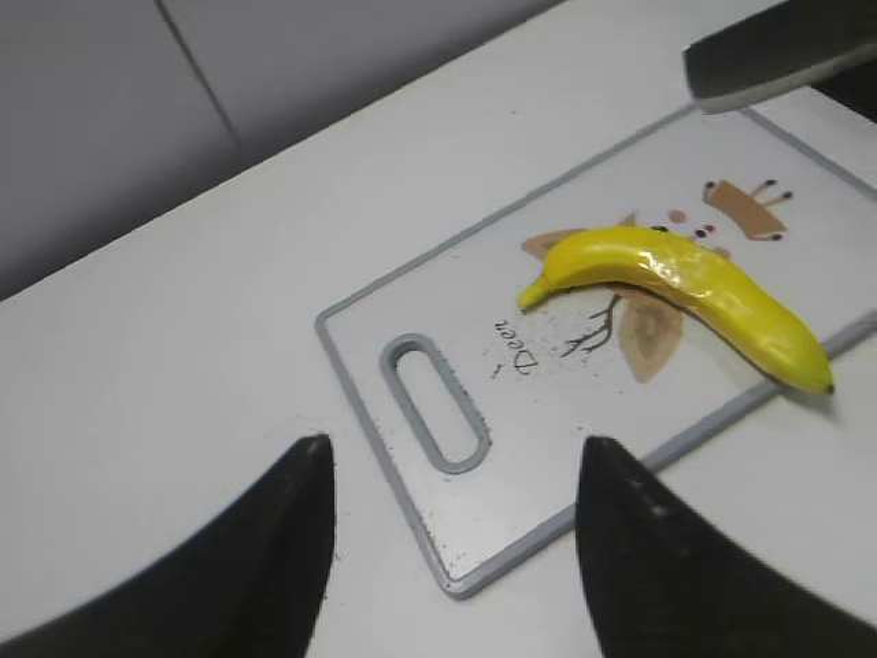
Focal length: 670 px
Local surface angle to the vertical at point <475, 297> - 89 degrees
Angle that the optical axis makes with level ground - 54 degrees
